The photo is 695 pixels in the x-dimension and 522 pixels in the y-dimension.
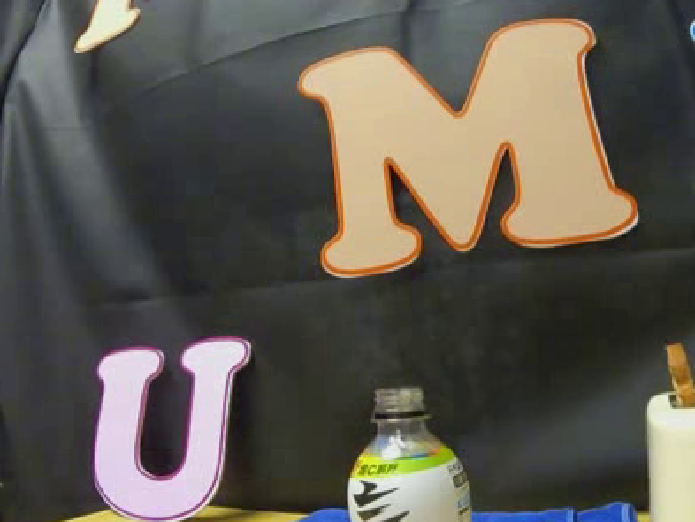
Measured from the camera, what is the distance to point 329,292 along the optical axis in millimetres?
694

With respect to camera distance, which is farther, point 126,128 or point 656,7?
point 126,128

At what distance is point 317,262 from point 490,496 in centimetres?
38.7

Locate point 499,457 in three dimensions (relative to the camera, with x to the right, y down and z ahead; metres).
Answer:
(0.173, 0.258, 0.602)

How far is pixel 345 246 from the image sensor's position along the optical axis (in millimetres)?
696

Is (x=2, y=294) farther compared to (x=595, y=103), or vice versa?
(x=2, y=294)

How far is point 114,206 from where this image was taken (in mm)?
853

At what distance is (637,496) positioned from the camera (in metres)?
0.52

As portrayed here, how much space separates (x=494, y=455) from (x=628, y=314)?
24.4cm

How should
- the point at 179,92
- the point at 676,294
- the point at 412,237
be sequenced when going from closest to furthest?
1. the point at 676,294
2. the point at 412,237
3. the point at 179,92

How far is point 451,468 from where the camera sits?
0.802 feet

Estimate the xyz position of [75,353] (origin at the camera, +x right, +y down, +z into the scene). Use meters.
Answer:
(-0.440, 0.148, 0.821)

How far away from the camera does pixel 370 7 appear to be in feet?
2.44

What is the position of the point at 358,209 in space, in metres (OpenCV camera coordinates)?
(0.012, -0.072, 0.698)

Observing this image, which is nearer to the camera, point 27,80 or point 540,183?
point 540,183

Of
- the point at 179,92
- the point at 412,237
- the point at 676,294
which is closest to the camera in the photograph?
the point at 676,294

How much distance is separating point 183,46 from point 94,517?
0.83 meters

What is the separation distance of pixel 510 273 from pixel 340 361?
23.6cm

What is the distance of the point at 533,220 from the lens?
62.3cm

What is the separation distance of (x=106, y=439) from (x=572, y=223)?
721 mm

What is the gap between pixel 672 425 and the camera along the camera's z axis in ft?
1.04

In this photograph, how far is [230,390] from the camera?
28.04 inches

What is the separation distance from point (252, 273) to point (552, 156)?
1.347ft
